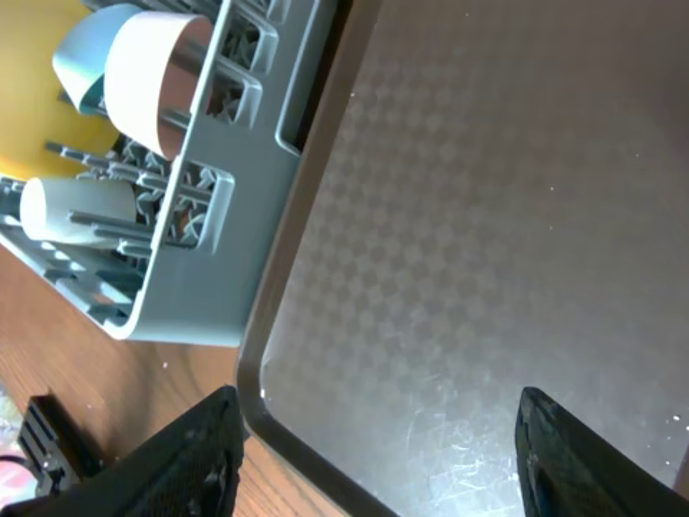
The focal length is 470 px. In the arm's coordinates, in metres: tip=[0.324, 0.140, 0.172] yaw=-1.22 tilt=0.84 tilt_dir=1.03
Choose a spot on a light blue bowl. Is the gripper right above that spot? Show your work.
Light blue bowl: pixel (79, 58)
Where the gripper would land: (574, 379)
Gap right in the picture ~ -0.358 m
Gap up in the picture ~ 0.257 m
Picture right, in the arm's axes = (cos(yaw), sin(yaw)) = (cos(-1.22), sin(-1.22)) = (0.344, -0.939)
Picture up, in the arm's axes = (-sin(yaw), cos(yaw)) = (0.939, 0.344)
Move = gap right * picture right + gap up * picture up = -0.358 * (0.344, -0.939) + 0.257 * (0.939, 0.344) = (0.118, 0.425) m
Goal = tip + move = (0.324, 0.140) + (0.118, 0.425) = (0.442, 0.565) m
Distance to move = sqrt(0.118**2 + 0.425**2) = 0.441 m
Lined up (within 0.02 m)? 0.441 >= 0.02, so no
